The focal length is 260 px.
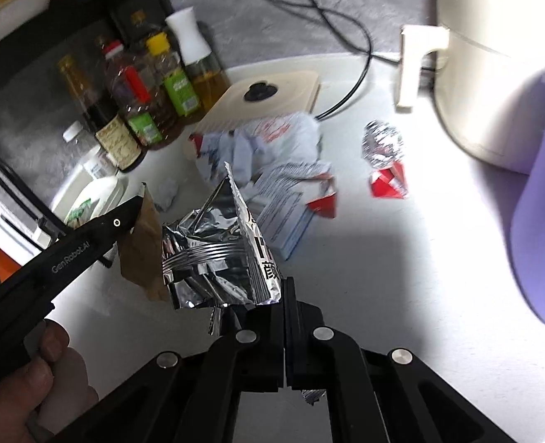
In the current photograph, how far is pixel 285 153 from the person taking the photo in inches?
9.96

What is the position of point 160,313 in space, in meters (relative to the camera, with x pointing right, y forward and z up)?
(-0.111, 0.223, -0.091)

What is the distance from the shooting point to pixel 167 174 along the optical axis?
36.2cm

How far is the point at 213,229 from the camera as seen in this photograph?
0.373 feet

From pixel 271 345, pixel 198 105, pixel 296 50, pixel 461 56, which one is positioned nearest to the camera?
pixel 271 345

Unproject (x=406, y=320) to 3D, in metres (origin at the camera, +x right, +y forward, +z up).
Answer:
(0.099, 0.161, -0.074)

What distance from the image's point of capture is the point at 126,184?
390 millimetres

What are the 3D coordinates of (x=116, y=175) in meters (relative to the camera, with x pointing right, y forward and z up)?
(-0.305, 0.427, 0.090)

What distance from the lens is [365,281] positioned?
190 mm

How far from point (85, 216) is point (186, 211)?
0.203 meters

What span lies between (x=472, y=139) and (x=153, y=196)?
42.0 centimetres

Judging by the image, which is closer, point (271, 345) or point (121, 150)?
point (271, 345)

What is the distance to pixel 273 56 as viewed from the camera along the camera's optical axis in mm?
403

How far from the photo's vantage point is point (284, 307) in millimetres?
98

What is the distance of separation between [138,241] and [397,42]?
1.500 ft

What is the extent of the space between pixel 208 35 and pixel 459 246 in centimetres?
52.5

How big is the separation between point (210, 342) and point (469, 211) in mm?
268

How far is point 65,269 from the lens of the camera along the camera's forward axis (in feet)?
0.278

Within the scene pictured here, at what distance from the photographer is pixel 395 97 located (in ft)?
1.081

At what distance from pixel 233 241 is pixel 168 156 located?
0.350m

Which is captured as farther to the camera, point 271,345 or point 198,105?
point 198,105

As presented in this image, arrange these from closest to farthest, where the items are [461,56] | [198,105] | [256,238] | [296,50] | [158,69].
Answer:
[256,238] → [461,56] → [158,69] → [296,50] → [198,105]

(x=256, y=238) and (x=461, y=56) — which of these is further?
(x=461, y=56)
